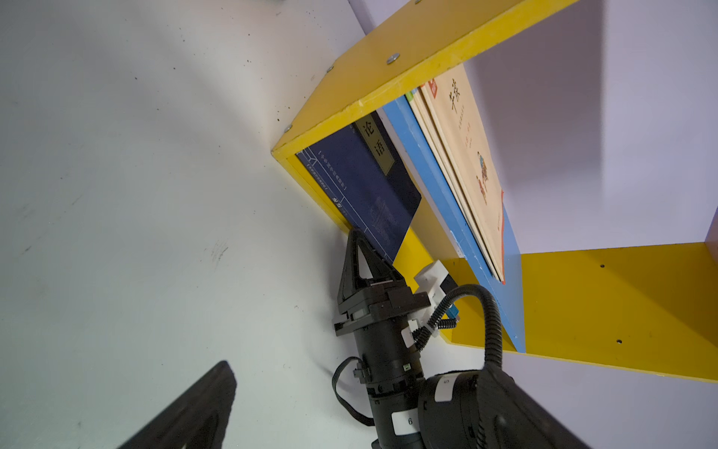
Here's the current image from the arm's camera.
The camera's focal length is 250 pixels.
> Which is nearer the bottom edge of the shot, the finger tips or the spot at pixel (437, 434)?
The spot at pixel (437, 434) is nearer the bottom of the shot than the finger tips.
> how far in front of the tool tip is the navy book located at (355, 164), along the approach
10.0 inches or so.
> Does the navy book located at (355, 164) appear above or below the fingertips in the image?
The navy book located at (355, 164) appears above the fingertips in the image.
